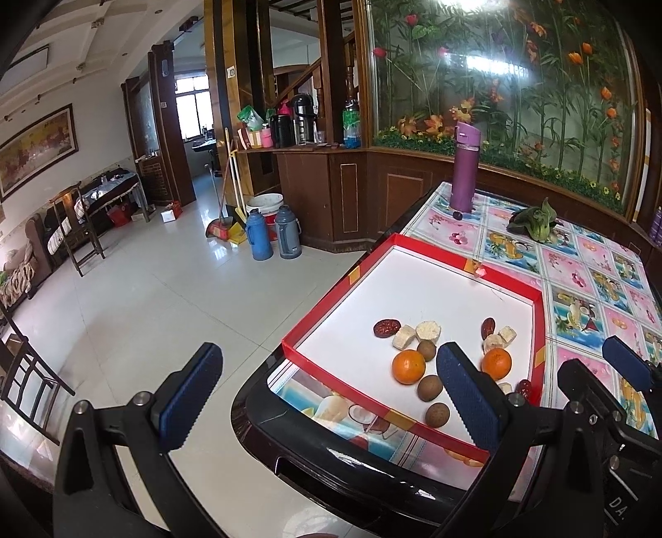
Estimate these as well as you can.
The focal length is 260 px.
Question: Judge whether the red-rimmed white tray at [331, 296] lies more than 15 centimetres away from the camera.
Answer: Yes.

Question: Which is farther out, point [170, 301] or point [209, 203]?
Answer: point [209, 203]

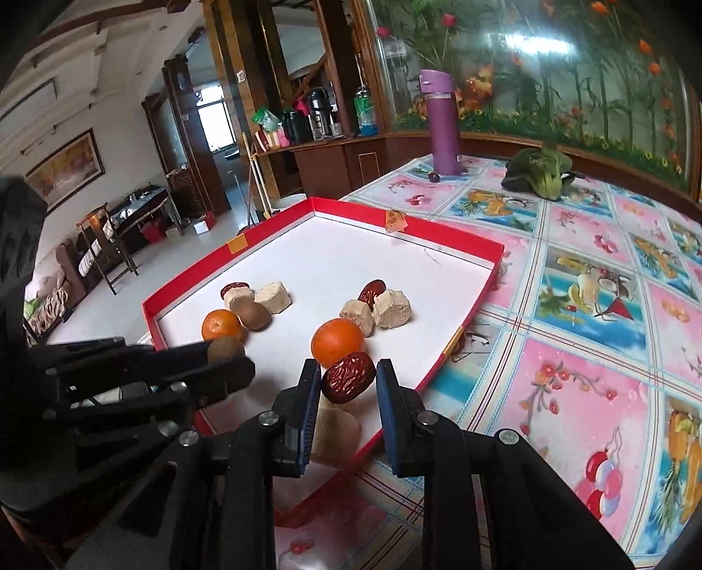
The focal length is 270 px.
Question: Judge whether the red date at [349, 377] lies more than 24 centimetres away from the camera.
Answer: No.

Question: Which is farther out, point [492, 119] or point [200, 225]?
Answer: point [200, 225]

